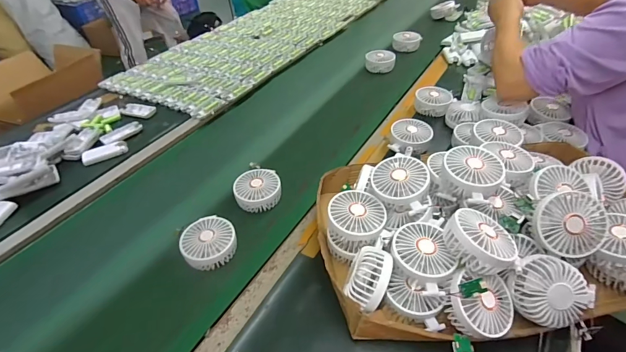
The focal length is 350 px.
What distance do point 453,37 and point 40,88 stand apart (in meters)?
1.318

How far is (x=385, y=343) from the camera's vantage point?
0.473 metres

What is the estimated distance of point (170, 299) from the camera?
55.6cm

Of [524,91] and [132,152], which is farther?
[132,152]

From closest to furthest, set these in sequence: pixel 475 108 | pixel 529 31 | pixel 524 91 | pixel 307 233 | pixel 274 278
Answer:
pixel 274 278 < pixel 307 233 < pixel 524 91 < pixel 475 108 < pixel 529 31

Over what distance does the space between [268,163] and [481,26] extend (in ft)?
2.719

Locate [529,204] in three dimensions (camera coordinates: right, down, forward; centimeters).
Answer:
(31.6, 4.1, 51.1)

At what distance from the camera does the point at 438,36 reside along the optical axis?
3.844ft

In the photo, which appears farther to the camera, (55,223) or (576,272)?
(55,223)

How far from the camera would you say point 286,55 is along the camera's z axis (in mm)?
1098

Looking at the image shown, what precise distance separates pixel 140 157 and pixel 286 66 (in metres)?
0.509

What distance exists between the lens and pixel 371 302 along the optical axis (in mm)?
449

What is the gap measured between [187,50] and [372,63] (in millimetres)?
622

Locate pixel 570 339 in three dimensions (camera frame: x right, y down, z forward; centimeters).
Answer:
(34.4, 21.9, 46.6)

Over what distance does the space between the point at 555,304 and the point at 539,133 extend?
408mm

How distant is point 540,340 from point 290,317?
1.110 ft

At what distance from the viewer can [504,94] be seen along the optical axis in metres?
0.699

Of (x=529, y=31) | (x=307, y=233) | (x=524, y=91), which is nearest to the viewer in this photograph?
(x=307, y=233)

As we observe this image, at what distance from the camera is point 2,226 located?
2.120ft

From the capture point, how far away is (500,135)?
2.129ft

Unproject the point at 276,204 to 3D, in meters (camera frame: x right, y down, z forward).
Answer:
(-0.070, 0.055, 0.664)

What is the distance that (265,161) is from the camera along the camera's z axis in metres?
0.751

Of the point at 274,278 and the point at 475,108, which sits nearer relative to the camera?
the point at 274,278
